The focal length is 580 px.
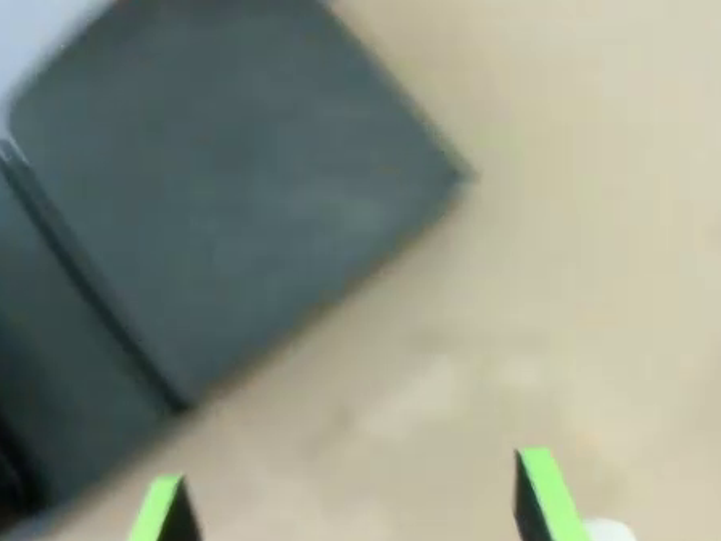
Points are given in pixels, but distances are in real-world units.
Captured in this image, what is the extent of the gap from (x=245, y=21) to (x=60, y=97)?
0.135m

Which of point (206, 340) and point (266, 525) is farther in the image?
point (266, 525)

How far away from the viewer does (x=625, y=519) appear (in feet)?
1.057

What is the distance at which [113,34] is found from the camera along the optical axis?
1.126ft

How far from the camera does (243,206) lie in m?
0.335

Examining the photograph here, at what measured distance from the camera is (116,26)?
0.343 m

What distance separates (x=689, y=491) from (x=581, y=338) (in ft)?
0.413

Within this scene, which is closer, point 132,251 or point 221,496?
point 132,251

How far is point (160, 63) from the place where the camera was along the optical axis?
340 millimetres

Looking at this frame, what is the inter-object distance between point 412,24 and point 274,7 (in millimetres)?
127

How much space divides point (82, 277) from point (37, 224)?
0.050m

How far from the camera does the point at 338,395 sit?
377 millimetres

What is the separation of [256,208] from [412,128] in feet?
0.331

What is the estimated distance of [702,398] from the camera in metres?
0.325

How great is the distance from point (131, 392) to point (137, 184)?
12.9 centimetres

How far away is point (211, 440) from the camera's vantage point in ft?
1.276

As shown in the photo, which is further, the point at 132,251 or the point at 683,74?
the point at 683,74

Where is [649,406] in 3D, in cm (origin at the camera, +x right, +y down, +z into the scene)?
(18.4, 8.3, 33.3)

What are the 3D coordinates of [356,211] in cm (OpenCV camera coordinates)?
(-0.2, -3.3, 32.9)

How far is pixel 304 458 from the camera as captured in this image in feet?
1.224

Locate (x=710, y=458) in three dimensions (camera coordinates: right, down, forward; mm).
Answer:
(227, 117, 317)
